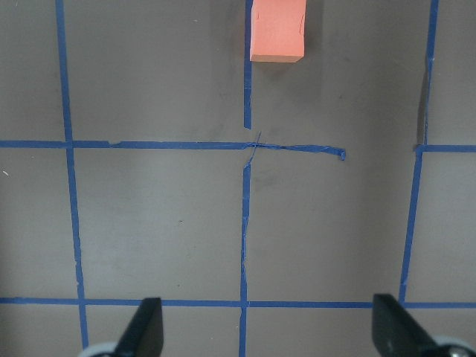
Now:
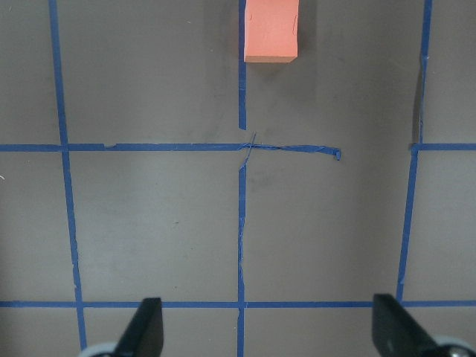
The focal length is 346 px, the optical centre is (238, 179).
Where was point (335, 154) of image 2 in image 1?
[339, 154]
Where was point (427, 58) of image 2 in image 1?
[432, 59]
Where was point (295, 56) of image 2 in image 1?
[301, 55]
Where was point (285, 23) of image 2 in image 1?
[293, 22]
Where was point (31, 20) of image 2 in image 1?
[38, 16]
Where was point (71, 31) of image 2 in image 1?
[77, 28]
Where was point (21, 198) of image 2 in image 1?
[24, 194]
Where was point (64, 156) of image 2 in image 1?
[68, 153]
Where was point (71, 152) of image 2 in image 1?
[75, 149]
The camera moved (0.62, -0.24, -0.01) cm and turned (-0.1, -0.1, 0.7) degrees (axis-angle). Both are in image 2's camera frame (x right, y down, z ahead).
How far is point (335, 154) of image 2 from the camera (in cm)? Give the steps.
Same point in image 1: (339, 154)
Lens distortion: small
Without the rotation = (339, 154) rotated by (0.1, 0.1, -0.7) degrees = (339, 152)
Shift in x = 339 − 335 = 4 px, too small to triangulate
Depth ≈ 46.8 cm
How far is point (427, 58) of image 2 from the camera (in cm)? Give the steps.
Same point in image 1: (432, 59)
Lens distortion: small
Without the rotation = (432, 59) rotated by (0.1, 0.1, -0.7) degrees = (431, 56)
Shift in x = 431 − 427 = 4 px, too small to triangulate
Depth ≈ 44.3 cm
